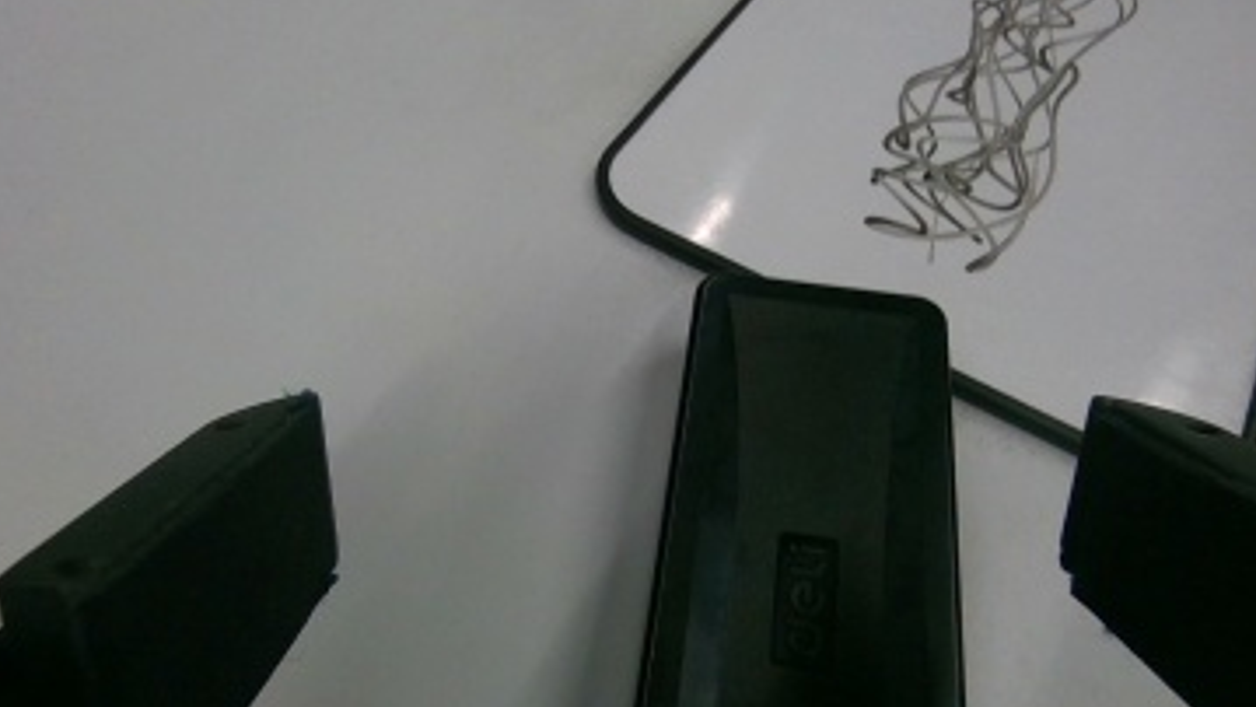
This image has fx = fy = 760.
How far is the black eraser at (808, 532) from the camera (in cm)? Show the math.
Real size ~ 4.9 cm
Opposite edges: (662, 532), (953, 532)
Size in pixels = 953 - 662 = 291 px
Distance = focal length * real size / size in pixels = 760 * 4.9 / 291 = 12.8 cm
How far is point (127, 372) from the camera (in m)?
0.178
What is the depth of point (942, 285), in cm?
18.2
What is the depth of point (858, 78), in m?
0.218
